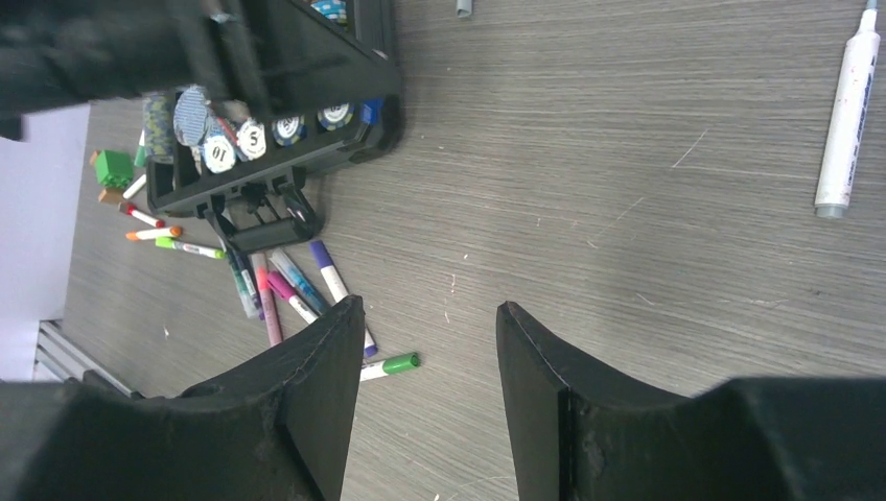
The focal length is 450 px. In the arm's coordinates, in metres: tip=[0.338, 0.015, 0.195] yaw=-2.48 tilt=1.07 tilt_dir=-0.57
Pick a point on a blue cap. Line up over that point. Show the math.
Blue cap: at (318, 249)
Spot straight below the gripper: (570, 305)
Offset right in the image ≈ -0.232 m
Offset up in the image ≈ 0.050 m
Image right, in the arm's axes = (cos(yaw), sin(yaw)) = (cos(-2.48), sin(-2.48)) = (-0.789, -0.614)
Image up, in the arm's axes = (-sin(yaw), cos(yaw)) = (0.614, -0.789)
Move = offset right * image right + offset up * image up = -0.232 * (-0.789, -0.614) + 0.050 * (0.614, -0.789) = (0.214, 0.103) m
New position = tip + move = (0.338, 0.015) + (0.214, 0.103) = (0.552, 0.118) m
Distance to move = sqrt(0.214^2 + 0.103^2) = 0.237 m
Lined up before the move (within 0.02 m)? 0.237 >= 0.02, so no
